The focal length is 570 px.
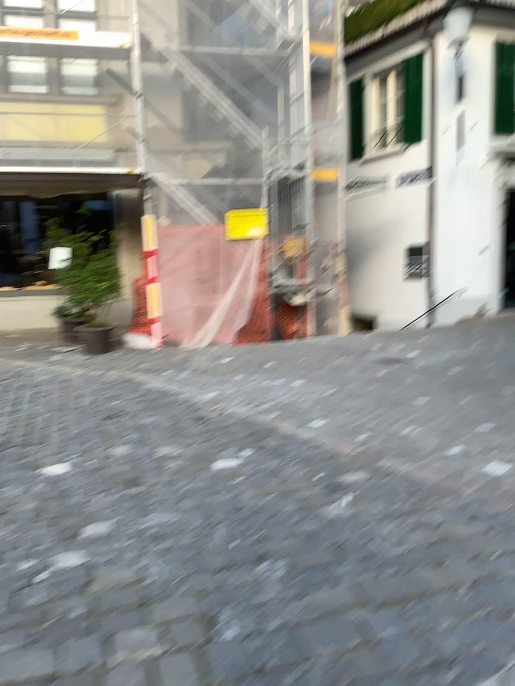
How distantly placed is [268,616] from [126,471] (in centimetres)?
165

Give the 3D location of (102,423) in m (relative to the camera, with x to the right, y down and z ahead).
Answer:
(-1.21, 0.69, 4.46)

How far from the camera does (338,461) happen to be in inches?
139

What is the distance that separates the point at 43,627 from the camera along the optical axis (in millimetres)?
1903

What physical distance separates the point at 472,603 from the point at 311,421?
8.13ft

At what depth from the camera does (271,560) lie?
7.63 feet

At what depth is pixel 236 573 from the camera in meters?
2.23

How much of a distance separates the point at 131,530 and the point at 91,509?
354 mm

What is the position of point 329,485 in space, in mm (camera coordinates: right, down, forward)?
(405, 826, 3135)

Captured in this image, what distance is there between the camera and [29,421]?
15.2 ft

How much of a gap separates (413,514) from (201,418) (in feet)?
7.34

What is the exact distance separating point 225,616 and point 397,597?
2.06 feet

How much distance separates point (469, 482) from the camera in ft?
10.3

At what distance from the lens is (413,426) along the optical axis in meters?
4.20

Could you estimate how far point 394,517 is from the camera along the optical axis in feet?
8.95

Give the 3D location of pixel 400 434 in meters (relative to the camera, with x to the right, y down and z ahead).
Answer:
(1.02, 0.70, 4.03)

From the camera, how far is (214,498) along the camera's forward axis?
9.74 ft

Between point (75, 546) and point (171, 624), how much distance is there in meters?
0.74
